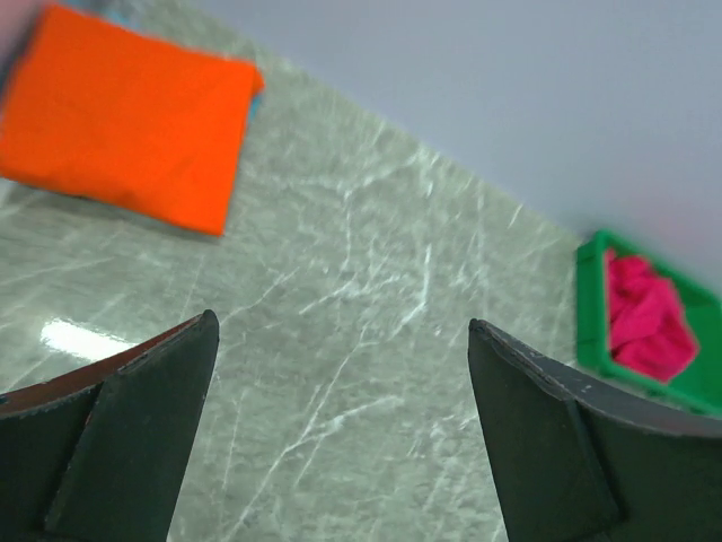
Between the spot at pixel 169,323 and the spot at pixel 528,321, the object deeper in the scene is the spot at pixel 528,321.
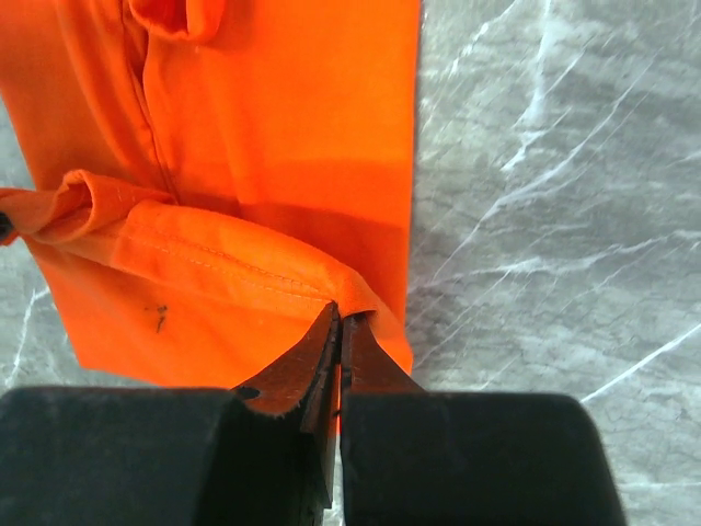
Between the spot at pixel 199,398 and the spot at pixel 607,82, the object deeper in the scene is the spot at pixel 607,82.
